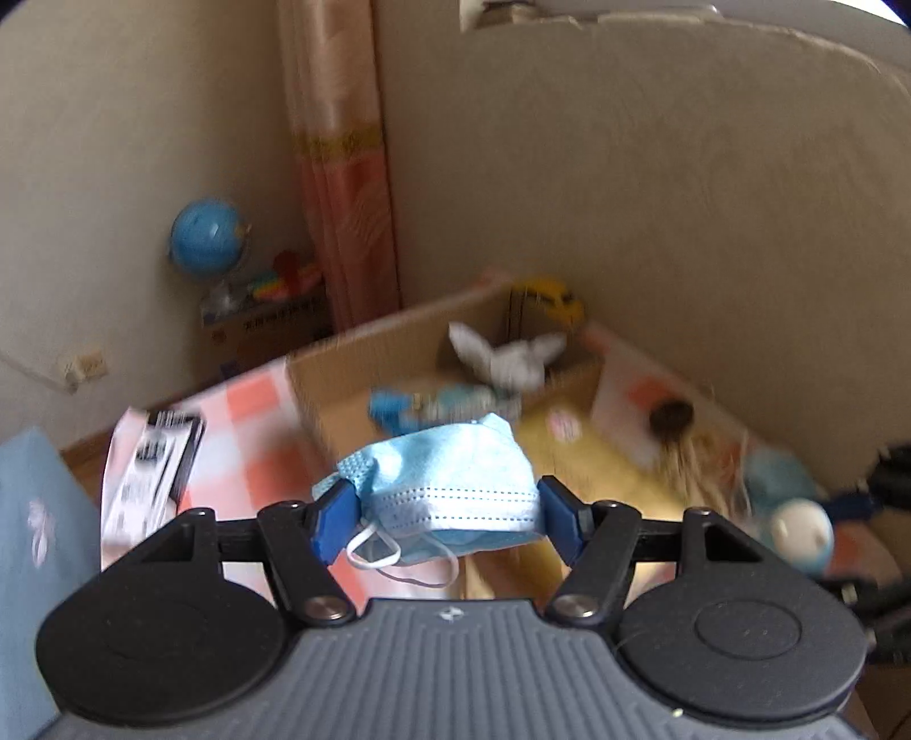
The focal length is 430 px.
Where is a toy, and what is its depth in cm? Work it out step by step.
Position in the image: (545, 291)
Edges: (529, 279), (584, 319)
Size in the image = sqrt((584 - 529)^2 + (319 - 279)^2) = 68 px
True size ≈ 8.3 cm
Depth = focal length * true size / size in the image = 430 * 8.3 / 68 = 52.5 cm
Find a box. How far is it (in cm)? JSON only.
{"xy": [406, 353], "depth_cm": 39.9}
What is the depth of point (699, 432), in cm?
33.2
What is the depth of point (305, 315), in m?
1.046
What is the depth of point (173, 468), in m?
0.319
